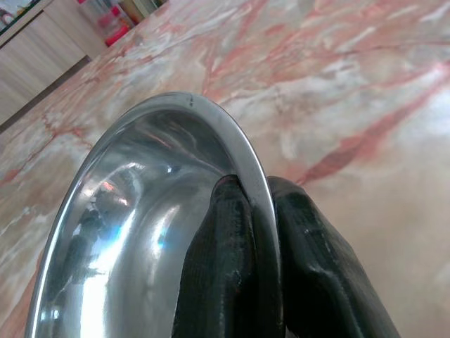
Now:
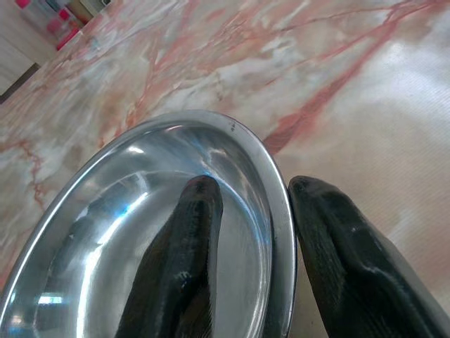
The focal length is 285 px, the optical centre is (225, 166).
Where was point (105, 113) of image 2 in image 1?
hidden
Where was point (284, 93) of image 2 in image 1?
[346, 115]
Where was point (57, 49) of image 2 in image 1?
[107, 44]
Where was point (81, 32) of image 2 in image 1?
[133, 30]
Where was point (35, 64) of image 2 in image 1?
[86, 56]
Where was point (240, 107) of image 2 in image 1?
[300, 123]
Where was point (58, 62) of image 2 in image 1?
[110, 57]
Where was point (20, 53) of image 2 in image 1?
[74, 45]
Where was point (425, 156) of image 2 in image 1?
out of view
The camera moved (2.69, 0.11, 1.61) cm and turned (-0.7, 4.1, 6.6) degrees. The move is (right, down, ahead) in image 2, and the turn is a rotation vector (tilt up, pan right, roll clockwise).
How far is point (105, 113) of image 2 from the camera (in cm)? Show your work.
Same point in image 1: hidden, so can't triangulate
Depth ≈ 32.8 cm
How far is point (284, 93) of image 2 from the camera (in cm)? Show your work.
Same point in image 1: (346, 115)
Lens distortion: small
Corrected for the turn = (346, 115) rotated by (0.7, -4.1, -6.6) degrees = (316, 101)
Shift in x = 316 − 284 = 32 px
Pixels from centre = 316 − 225 = 91 px
Depth = (focal length × move right − pixels from centre × move ahead) / shift = (285 × 2.69 − 91 × 1.61) / 32 = (766.65 − 146.51) / 32 = 620.14 / 32 = 19.4 cm
